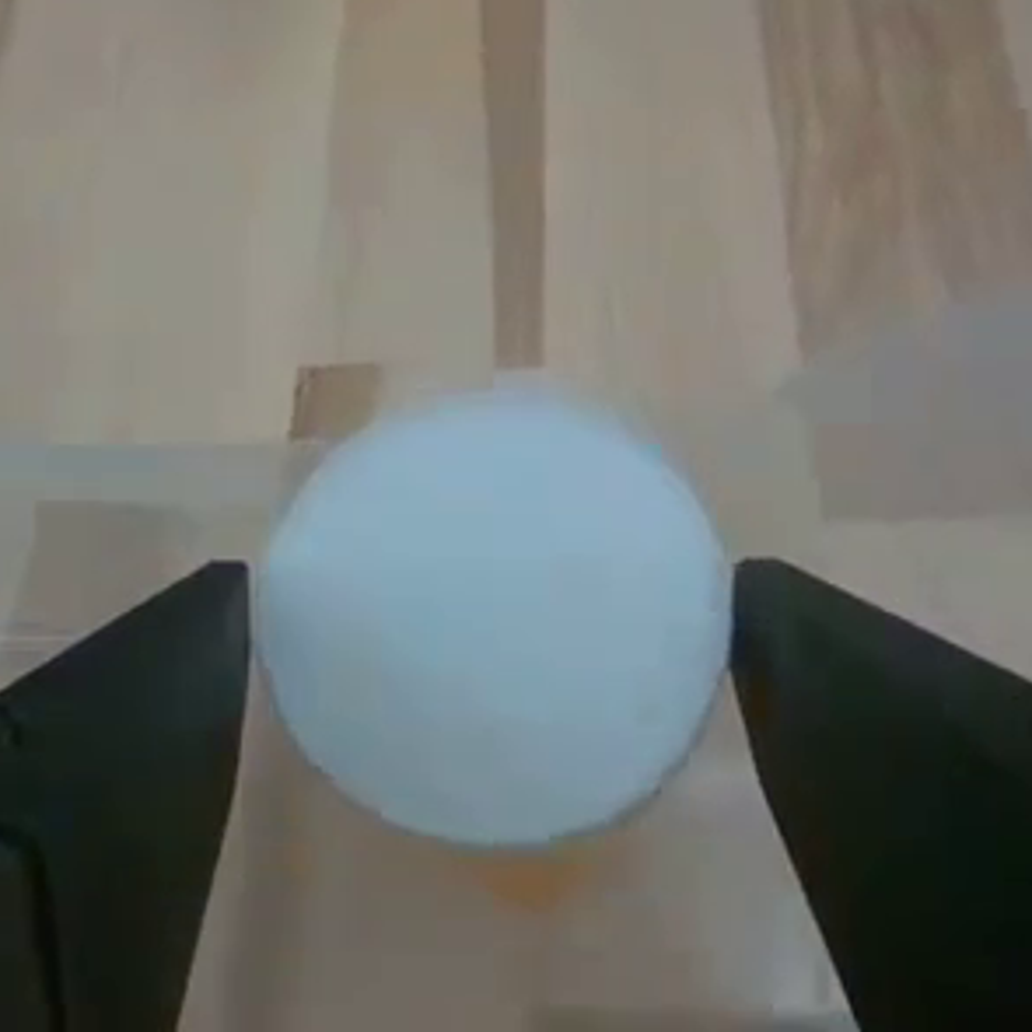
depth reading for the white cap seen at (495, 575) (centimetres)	10.7
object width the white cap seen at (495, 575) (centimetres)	4.3
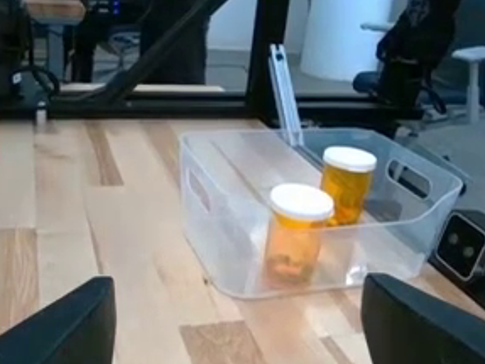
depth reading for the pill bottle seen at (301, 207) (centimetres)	38.4
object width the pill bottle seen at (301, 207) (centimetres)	3.7
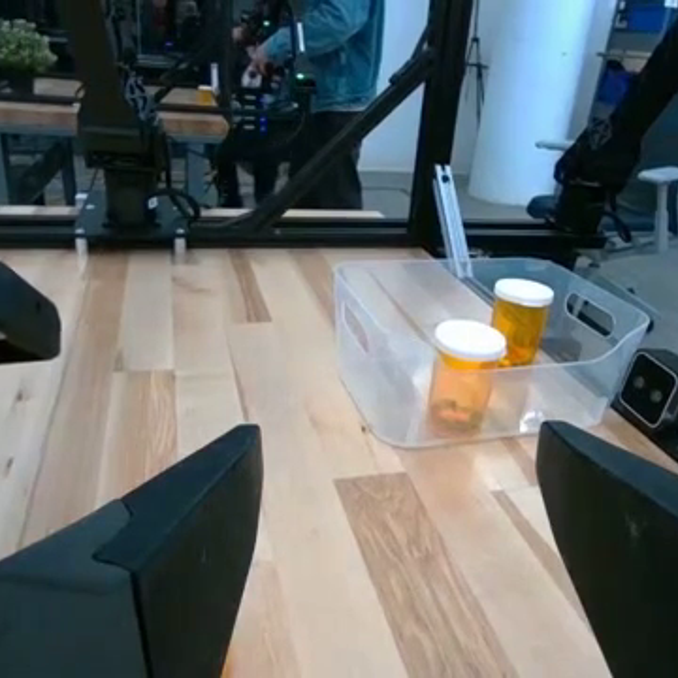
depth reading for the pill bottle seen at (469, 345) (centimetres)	38.6
